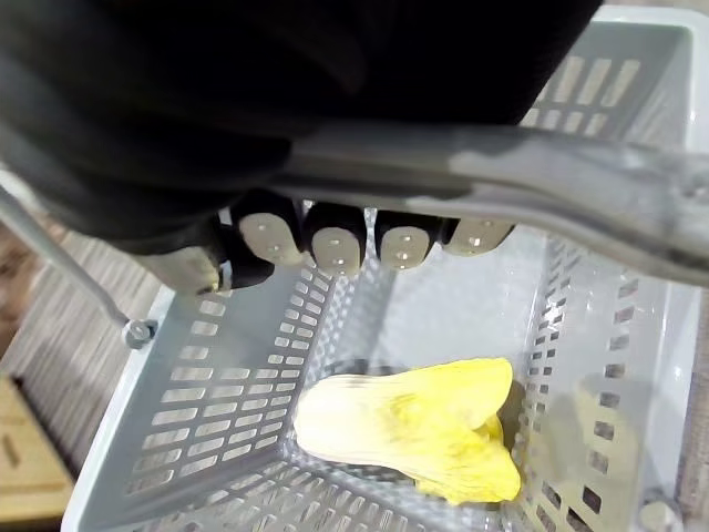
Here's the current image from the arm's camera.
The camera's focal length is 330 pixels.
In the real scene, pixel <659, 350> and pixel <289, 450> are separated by 11.7 in, point to point.
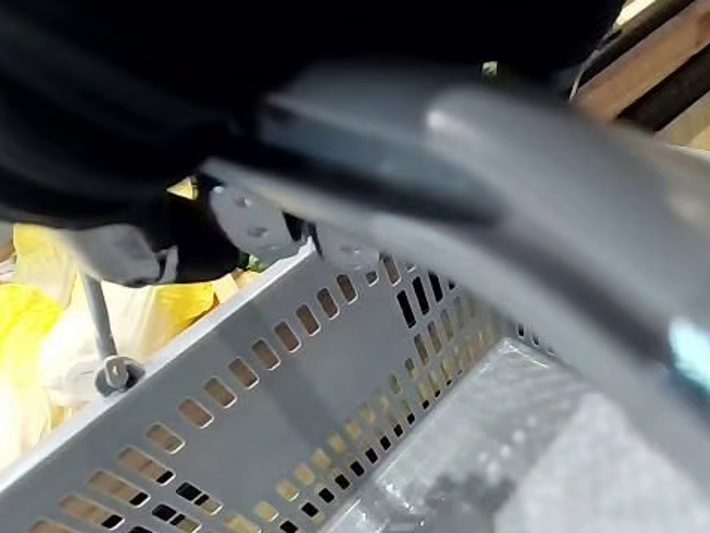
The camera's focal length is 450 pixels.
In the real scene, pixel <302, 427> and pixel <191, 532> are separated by 2.9 in, point to point.
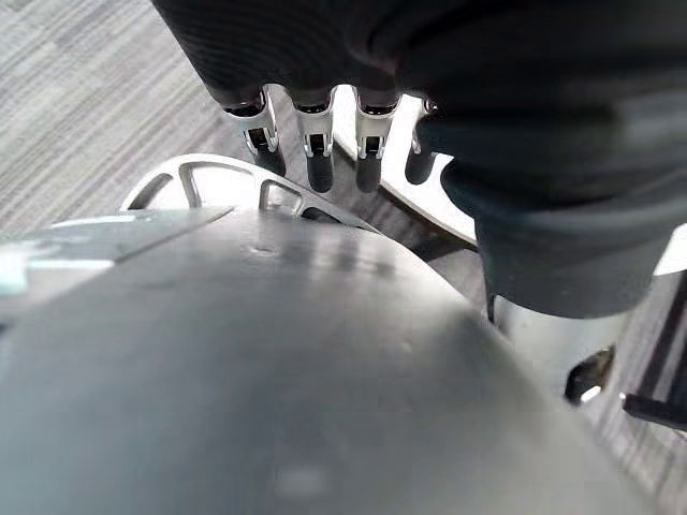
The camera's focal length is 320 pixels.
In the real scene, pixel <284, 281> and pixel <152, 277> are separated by 1.7 in, point to point.
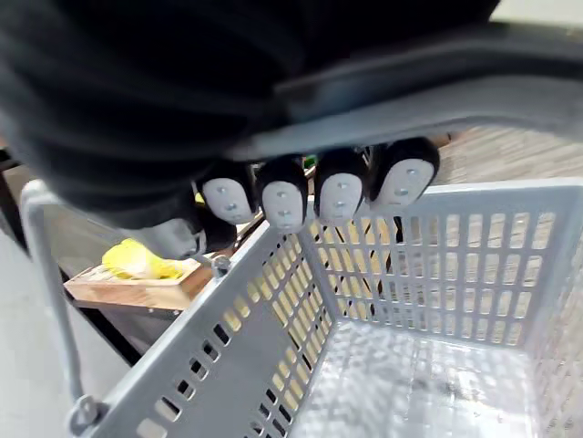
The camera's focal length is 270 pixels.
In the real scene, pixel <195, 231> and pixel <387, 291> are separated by 10.8 in, point to point.
